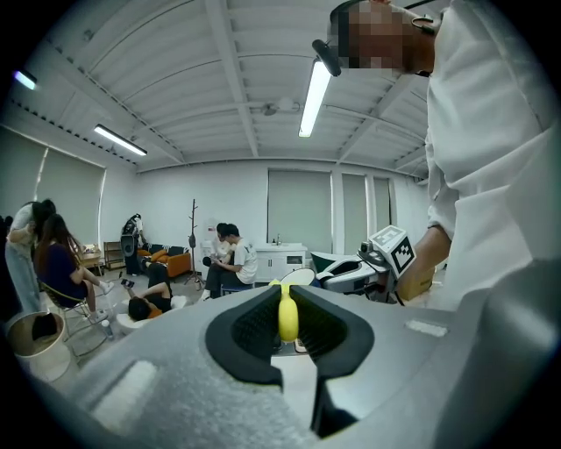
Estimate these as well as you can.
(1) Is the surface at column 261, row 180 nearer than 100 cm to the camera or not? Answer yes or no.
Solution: No.
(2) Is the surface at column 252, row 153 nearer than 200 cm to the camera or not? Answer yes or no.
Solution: No.
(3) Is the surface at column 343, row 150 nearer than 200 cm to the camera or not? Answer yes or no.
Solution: No.
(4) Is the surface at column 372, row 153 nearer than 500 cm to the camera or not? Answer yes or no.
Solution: Yes.
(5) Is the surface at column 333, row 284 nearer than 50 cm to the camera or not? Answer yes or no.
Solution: Yes.
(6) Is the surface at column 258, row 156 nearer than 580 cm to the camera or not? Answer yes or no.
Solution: Yes.
